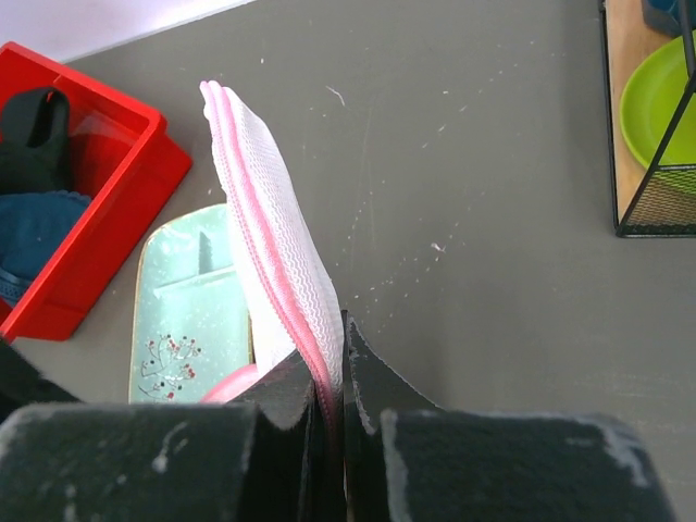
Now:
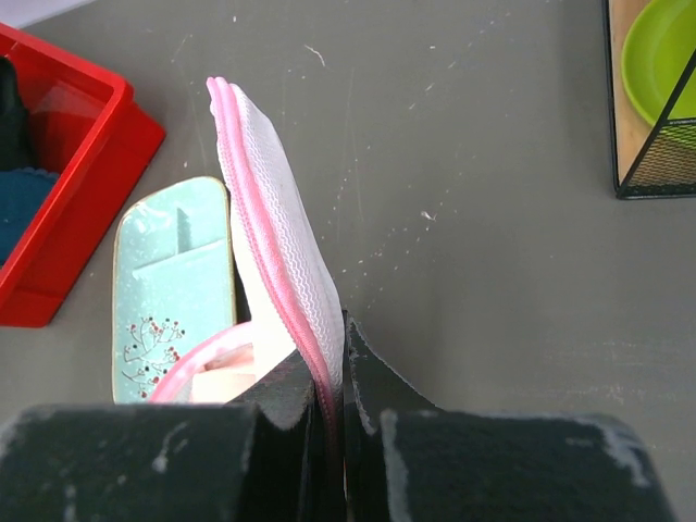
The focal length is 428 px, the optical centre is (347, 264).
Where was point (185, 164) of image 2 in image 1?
[209, 191]
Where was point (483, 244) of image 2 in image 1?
[489, 275]
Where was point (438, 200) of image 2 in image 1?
[448, 233]
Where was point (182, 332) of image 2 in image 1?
[198, 350]
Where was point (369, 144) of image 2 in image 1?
[383, 178]
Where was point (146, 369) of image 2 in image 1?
[161, 384]
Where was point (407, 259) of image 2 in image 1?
[416, 287]
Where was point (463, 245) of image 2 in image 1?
[471, 276]
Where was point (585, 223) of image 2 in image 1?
[587, 259]
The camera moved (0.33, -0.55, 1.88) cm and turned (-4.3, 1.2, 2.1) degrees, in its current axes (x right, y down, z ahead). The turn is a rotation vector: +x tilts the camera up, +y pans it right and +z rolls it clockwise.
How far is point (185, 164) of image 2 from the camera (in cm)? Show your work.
In image 1: (209, 191)
Lens distortion: small
Corrected for the turn = (209, 191) rotated by (4.3, -1.2, -2.1) degrees = (194, 162)
Disparity in x = 194 - 185 = 9 px, too small to triangulate
Depth ≈ 45.8 cm
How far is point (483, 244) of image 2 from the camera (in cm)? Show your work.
In image 1: (489, 275)
Lens distortion: small
Corrected for the turn = (489, 275) rotated by (4.3, -1.2, -2.1) degrees = (479, 238)
Disparity in y = 238 - 244 = -6 px, too small to triangulate
Depth ≈ 32.3 cm
